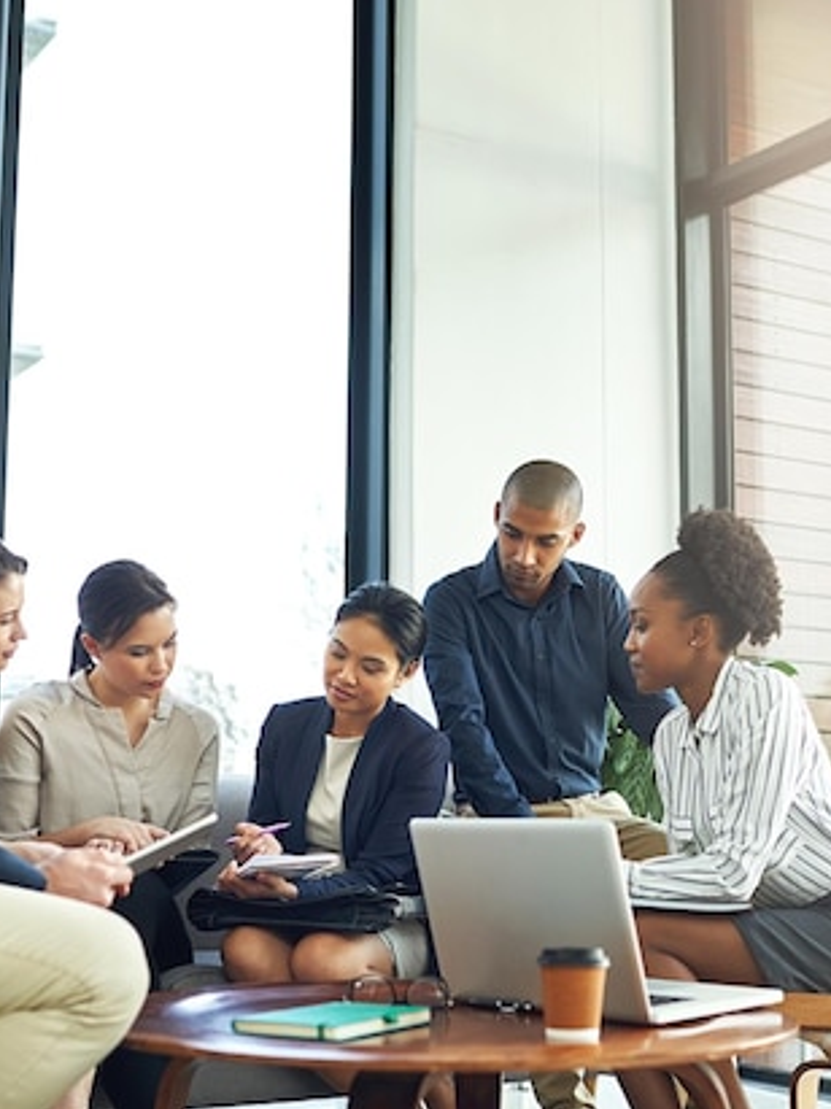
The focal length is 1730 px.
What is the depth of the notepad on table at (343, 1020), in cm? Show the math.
Opposite edges: (232, 1022), (431, 1020)
True span ≈ 21.9 cm
Apparent span = √((431 - 232)² + (1022 - 1020)²) = 199 px
Depth = focal length × true span / apparent span = 1730 × 21.9 / 199 = 190.4 cm
